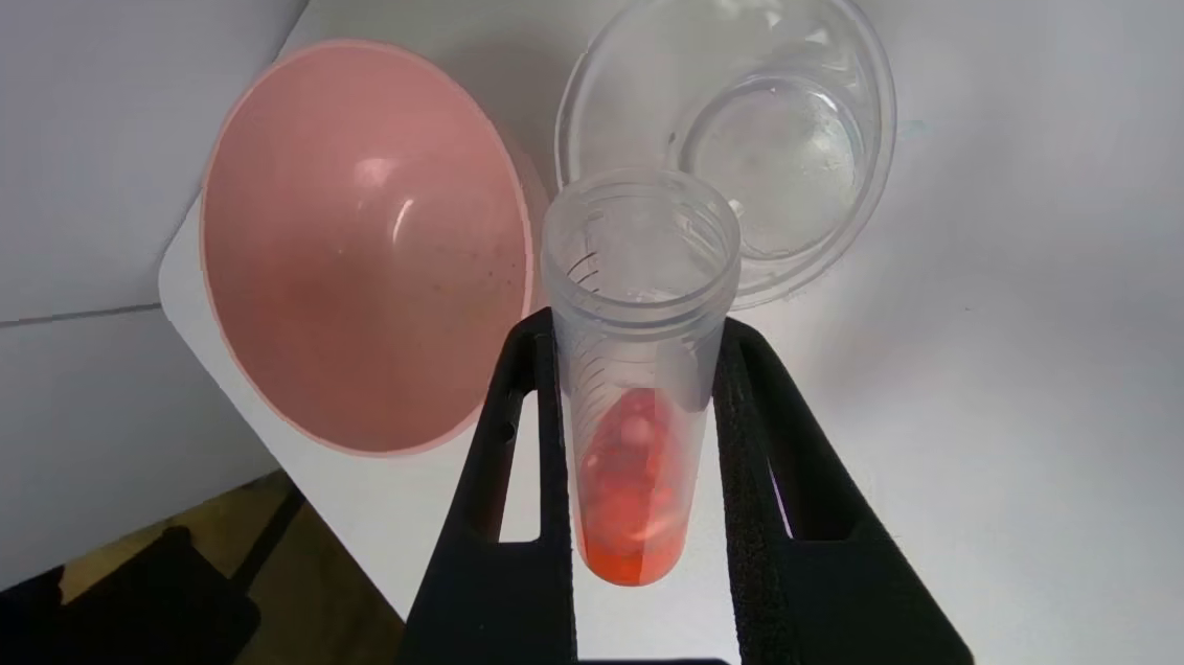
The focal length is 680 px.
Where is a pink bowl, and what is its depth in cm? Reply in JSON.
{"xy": [366, 230], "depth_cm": 31.0}
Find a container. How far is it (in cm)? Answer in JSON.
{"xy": [632, 322], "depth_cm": 10.5}
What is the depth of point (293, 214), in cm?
29.3
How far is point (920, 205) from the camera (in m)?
0.238
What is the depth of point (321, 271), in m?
0.306
